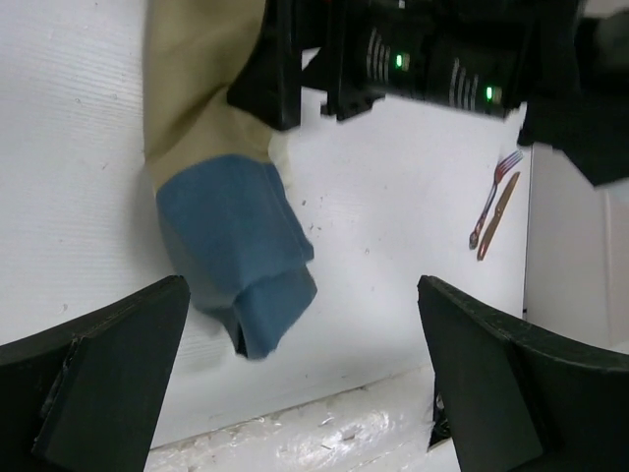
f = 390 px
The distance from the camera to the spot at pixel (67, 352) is 78 mm.
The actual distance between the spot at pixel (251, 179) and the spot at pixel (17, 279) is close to 161 mm.
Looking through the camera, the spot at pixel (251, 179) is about 278 mm away.
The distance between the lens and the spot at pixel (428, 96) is 236 mm.
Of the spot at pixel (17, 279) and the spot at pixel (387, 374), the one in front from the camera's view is the spot at pixel (17, 279).
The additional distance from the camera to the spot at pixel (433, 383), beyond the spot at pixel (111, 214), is 278 mm.
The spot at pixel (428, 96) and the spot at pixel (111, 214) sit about 228 mm from each other.
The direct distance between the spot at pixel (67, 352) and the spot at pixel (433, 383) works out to 548 mm.
